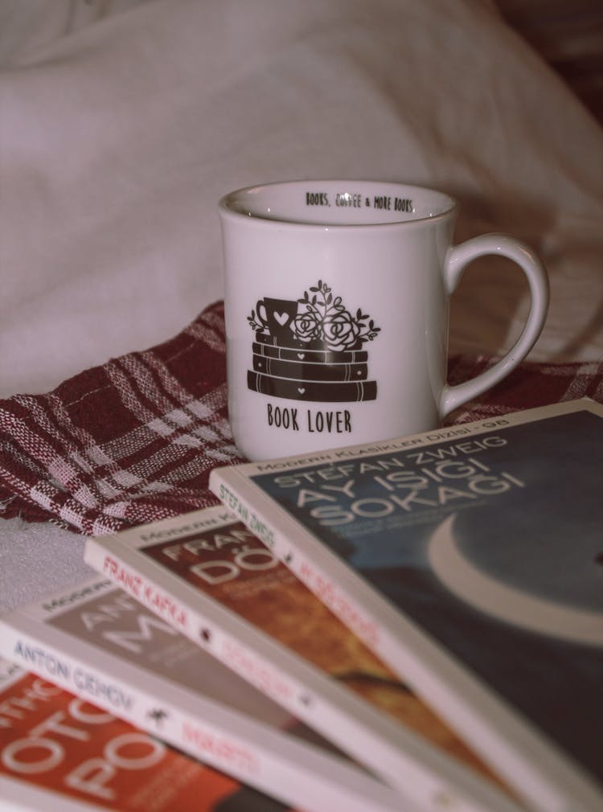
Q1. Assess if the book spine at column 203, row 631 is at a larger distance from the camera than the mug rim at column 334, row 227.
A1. nope

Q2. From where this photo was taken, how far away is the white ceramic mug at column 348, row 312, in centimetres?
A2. approx. 51.8 cm

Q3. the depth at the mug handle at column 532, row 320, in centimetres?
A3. approx. 54.7 cm

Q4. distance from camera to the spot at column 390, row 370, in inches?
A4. approx. 20.8 in

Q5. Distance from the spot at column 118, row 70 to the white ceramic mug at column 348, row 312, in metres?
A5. approx. 0.273 m

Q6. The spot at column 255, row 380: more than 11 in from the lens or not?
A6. yep

